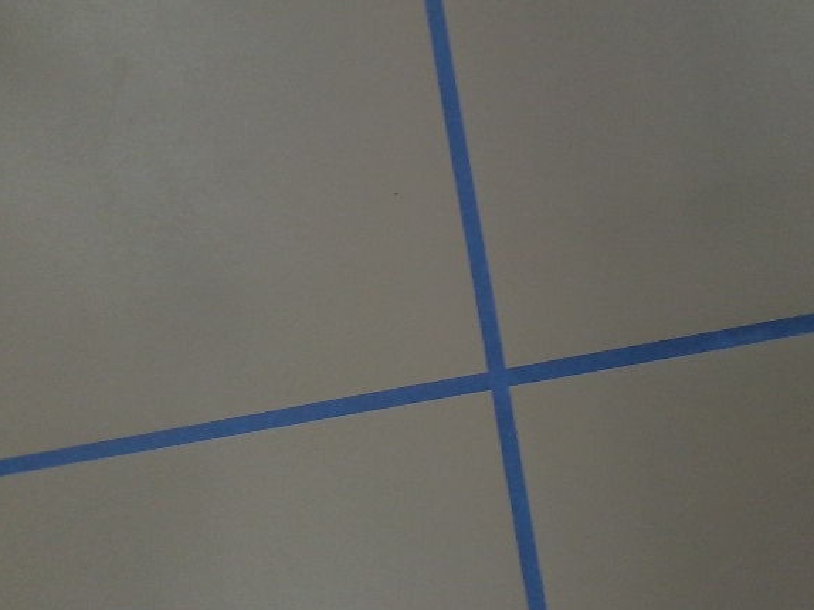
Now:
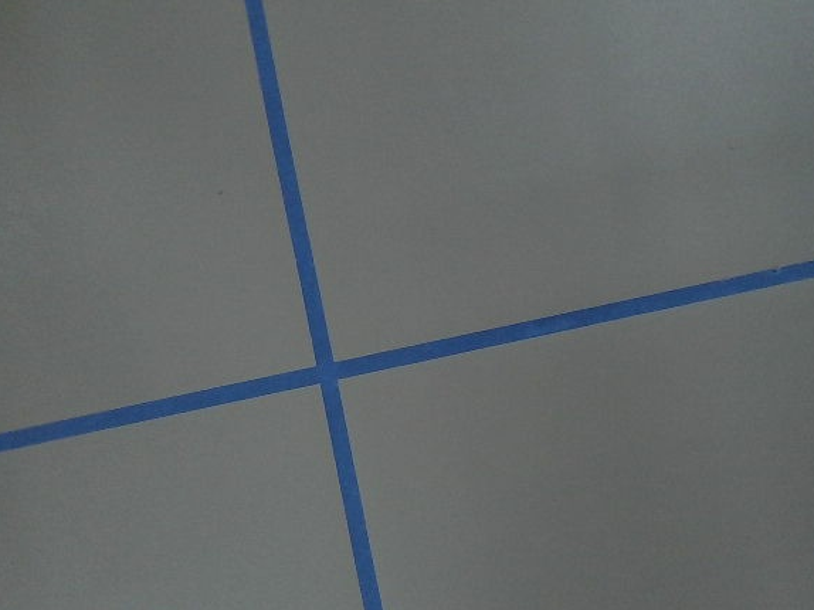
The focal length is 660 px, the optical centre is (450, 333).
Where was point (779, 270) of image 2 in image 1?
out of view
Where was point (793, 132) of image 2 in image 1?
out of view
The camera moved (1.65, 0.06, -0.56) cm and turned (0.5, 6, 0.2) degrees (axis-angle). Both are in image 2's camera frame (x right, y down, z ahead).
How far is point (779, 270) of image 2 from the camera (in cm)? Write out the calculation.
In image 1: out of view, so can't triangulate
Depth ≈ 38.8 cm
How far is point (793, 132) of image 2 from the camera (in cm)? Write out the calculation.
In image 1: out of view, so can't triangulate
Depth ≈ 39.3 cm
